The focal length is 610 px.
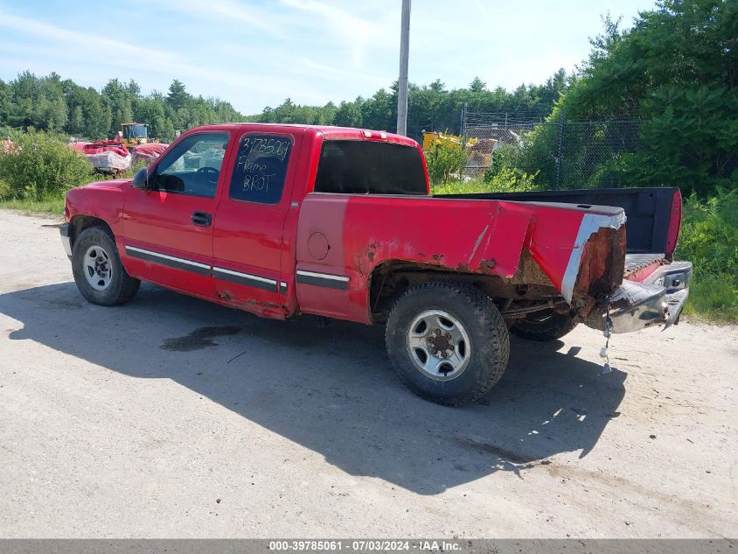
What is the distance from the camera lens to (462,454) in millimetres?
3601

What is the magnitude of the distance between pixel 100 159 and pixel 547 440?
80.7ft

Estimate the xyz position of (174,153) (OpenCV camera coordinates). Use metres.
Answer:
(-1.84, -1.17, 5.76)

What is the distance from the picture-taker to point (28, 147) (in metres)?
16.1

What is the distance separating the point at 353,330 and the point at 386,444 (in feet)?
7.82

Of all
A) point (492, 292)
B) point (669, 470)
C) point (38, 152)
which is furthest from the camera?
point (38, 152)

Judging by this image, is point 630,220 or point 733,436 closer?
point 733,436

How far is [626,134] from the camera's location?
1361cm

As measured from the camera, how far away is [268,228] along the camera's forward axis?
4.91 metres

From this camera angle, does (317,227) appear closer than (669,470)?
No

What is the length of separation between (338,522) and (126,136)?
180ft

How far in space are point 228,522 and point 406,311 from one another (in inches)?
77.5

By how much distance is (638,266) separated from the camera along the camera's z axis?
4475mm

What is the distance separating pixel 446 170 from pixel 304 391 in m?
11.3

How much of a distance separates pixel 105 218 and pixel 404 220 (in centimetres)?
362

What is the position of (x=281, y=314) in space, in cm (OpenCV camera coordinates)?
(-72, 31, 502)

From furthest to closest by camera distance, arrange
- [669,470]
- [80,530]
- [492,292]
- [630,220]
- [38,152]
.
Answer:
[38,152]
[630,220]
[492,292]
[669,470]
[80,530]

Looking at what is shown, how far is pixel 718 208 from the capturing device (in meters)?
9.90

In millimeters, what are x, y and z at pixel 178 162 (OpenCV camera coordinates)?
(-1794, -1080, 5732)

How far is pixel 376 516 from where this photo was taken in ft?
9.74

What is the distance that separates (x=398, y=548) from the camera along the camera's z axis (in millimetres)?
2756

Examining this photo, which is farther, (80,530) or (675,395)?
(675,395)

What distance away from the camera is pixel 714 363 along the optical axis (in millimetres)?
5311
